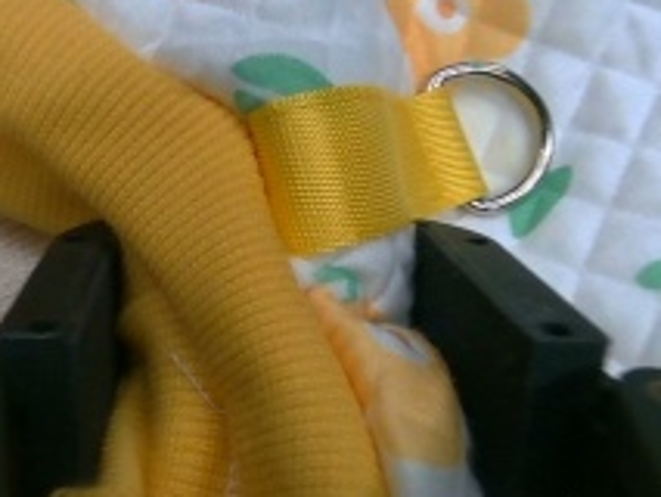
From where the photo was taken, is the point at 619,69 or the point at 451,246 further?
the point at 619,69

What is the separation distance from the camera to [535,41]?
12.0 cm

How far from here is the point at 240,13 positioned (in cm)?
9.3

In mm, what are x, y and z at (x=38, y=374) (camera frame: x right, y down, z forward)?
(-30, 13, 64)

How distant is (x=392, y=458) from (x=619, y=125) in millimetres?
73

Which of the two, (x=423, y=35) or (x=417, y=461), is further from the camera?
(x=423, y=35)

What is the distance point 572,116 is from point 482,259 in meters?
0.047

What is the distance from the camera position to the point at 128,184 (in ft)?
0.247

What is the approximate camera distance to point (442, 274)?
0.086m

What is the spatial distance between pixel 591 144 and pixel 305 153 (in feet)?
0.185

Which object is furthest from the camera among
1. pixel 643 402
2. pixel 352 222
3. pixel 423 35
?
pixel 423 35

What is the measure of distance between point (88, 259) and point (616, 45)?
0.302 ft

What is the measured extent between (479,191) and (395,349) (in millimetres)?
39

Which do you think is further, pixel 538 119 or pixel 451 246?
pixel 538 119

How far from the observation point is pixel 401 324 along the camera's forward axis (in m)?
0.090

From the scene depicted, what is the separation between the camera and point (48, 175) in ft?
0.276

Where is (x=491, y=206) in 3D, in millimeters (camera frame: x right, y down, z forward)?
(25, -7, 114)

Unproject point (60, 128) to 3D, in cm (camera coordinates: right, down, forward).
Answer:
(-3.2, -1.4, 7.6)

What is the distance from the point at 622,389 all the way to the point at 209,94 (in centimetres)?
5.9

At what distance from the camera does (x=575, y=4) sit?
11.9 centimetres

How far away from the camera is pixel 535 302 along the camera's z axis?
0.254 feet

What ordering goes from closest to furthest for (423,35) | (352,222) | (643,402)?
(643,402)
(352,222)
(423,35)

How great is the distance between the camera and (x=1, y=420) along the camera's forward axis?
0.184 ft
